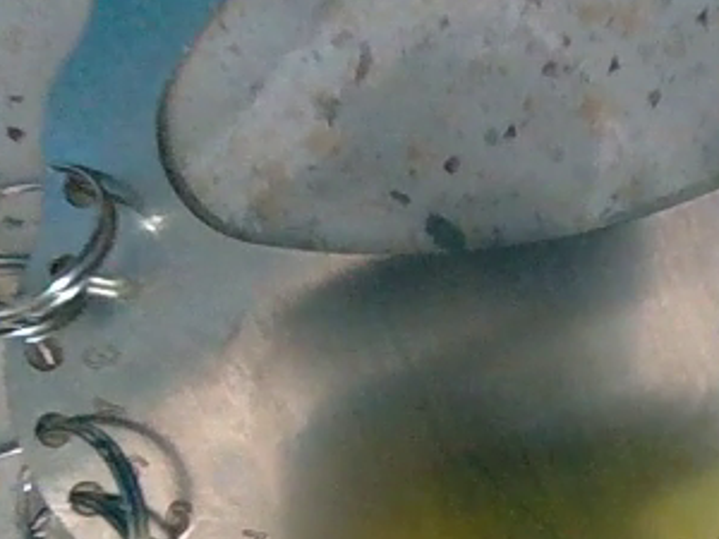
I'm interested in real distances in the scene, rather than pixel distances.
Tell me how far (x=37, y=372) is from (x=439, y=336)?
1.90 inches

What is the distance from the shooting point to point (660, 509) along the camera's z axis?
0.363ft

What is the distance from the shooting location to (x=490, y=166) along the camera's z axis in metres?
0.110

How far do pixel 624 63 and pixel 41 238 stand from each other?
70 mm

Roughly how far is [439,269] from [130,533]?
0.050 meters

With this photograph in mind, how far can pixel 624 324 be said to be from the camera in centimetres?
11.0

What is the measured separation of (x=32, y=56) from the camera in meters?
0.115

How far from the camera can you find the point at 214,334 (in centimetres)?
11.6

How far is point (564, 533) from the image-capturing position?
0.369 ft

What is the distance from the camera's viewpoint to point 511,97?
109 mm

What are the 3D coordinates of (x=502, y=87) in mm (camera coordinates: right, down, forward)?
(17, -21, 109)

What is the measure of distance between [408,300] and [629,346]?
0.089 feet

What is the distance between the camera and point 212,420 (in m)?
0.117

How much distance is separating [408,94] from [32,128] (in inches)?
1.69

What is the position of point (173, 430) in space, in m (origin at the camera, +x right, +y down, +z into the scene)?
(-0.022, 0.020, 0.118)

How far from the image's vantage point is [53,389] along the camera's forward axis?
0.119 meters

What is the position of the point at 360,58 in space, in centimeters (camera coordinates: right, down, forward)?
(0.1, -2.4, 11.0)
